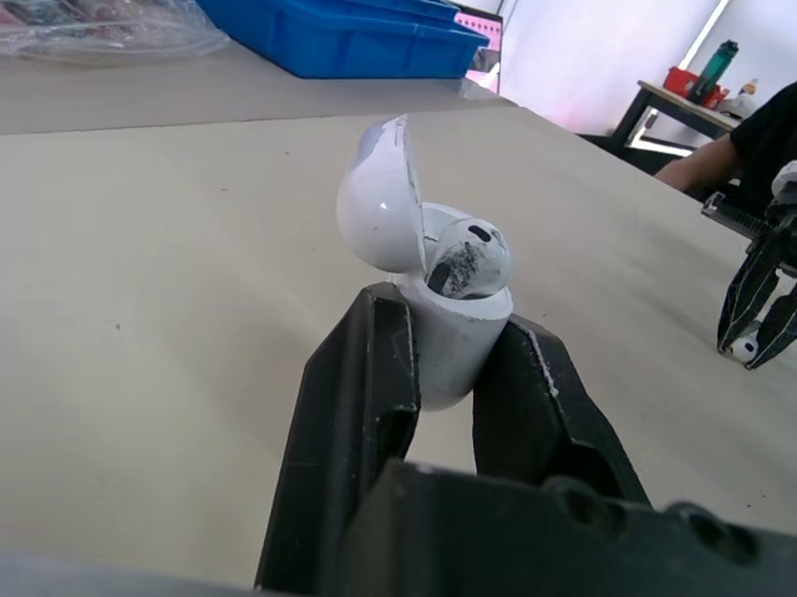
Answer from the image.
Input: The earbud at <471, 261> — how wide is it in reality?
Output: Approximately 0.5 inches.
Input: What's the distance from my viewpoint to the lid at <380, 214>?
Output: Approximately 2.8 inches.
